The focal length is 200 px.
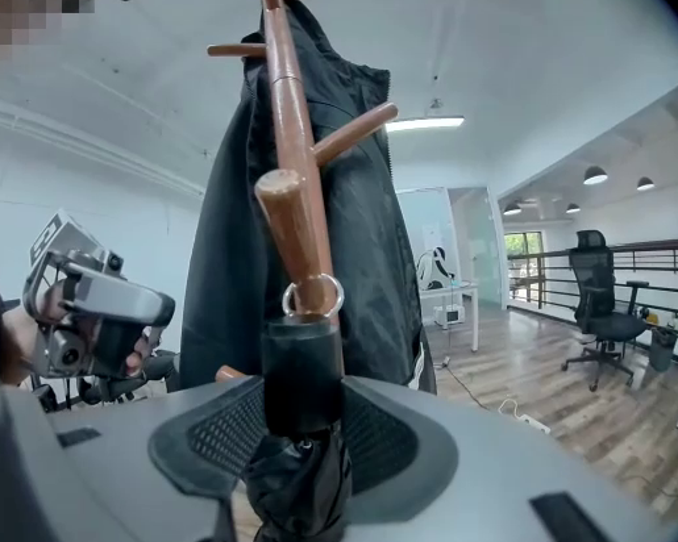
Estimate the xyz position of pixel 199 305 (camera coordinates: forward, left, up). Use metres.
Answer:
(0.177, 0.147, -0.036)

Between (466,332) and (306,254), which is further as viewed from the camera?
(466,332)

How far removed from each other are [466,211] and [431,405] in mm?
4535

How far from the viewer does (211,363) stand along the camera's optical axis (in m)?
0.175

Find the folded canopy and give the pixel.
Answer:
(299, 511)

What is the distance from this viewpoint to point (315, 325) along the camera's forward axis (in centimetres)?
9.9

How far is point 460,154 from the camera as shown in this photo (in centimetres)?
341.5

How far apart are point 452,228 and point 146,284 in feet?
16.756

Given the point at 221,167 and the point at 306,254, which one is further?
the point at 221,167

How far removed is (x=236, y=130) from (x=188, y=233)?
3.825m

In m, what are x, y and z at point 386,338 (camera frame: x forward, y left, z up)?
(0.150, -0.038, -0.052)

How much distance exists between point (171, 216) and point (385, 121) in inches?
152.41

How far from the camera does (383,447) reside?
0.067 metres

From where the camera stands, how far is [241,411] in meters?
0.072

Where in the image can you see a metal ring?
(312, 297)

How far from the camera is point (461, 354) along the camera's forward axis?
2.013m

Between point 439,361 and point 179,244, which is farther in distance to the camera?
point 179,244

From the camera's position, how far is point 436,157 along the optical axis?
3.523 m

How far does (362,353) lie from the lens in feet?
0.470
